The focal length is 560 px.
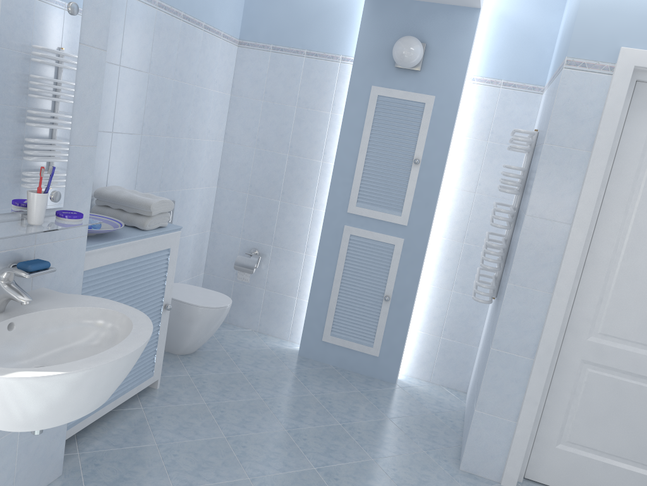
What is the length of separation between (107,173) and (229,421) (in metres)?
1.43

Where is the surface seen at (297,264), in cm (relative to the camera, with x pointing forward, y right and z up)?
(404, -19, -16)

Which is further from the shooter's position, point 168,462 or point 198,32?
point 198,32

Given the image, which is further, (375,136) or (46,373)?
(375,136)

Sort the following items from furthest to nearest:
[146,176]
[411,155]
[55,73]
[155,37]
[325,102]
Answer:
1. [325,102]
2. [411,155]
3. [146,176]
4. [155,37]
5. [55,73]

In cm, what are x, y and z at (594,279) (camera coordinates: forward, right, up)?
(267, 129, -17)

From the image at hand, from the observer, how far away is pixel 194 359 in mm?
3545

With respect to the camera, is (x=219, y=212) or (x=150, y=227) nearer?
(x=150, y=227)

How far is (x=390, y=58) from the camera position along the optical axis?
3464mm

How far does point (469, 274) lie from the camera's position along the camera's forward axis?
3701mm

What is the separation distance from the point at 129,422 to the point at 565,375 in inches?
84.6

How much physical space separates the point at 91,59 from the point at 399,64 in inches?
75.6

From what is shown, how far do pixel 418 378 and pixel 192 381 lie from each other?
5.14 feet

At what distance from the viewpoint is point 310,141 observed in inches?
153

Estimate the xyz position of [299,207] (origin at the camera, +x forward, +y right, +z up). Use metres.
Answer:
(3.97, -0.17, 0.25)

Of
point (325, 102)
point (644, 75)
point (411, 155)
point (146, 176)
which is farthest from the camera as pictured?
point (325, 102)

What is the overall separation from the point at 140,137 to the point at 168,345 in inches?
51.7

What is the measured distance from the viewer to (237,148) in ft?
13.3

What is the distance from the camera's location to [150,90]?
10.1 ft

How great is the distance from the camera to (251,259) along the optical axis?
400cm

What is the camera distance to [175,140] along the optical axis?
11.3 ft

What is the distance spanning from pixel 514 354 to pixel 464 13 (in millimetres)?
1986

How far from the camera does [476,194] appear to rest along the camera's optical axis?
3.62 meters
